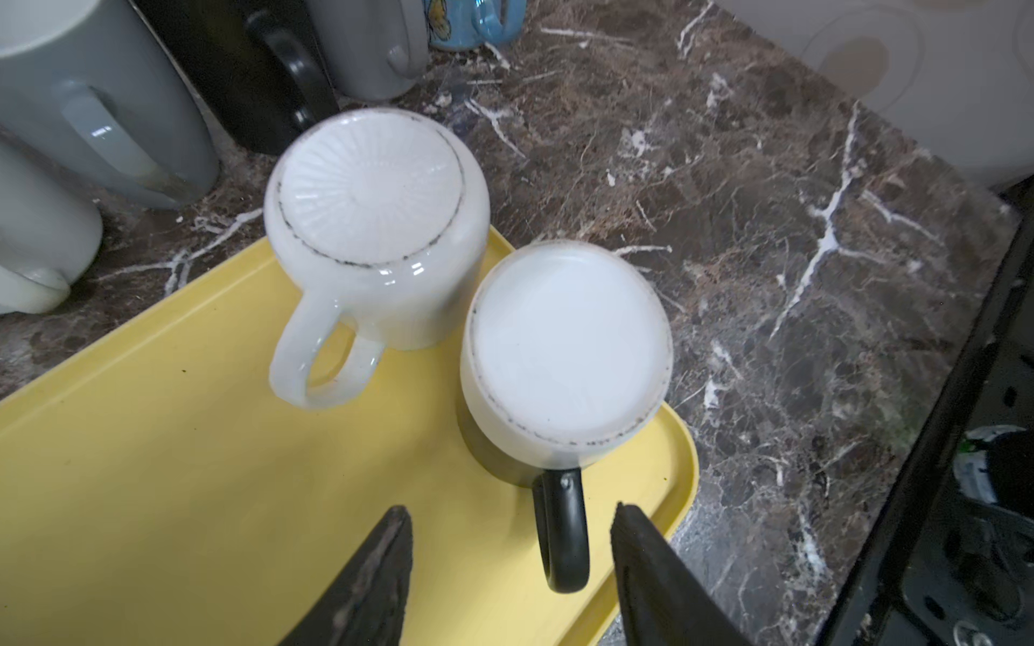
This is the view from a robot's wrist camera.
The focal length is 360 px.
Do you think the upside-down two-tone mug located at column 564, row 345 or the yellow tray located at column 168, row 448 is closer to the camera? The upside-down two-tone mug
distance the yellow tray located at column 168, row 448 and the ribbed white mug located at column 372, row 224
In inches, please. About 6.4in
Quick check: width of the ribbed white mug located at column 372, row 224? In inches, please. About 3.1in
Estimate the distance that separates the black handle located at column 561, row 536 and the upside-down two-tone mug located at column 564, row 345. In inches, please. About 2.7in
